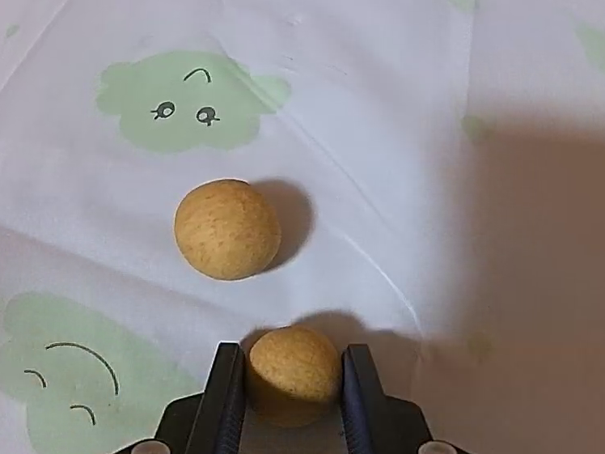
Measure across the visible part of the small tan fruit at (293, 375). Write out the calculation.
True size ≈ 2.4 cm
Opposite edges: (293, 325), (293, 425)
Size in pixels = 425 - 325 = 100 px
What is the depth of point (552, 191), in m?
0.144
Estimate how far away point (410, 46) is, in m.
0.170
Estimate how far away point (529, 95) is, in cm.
16.1
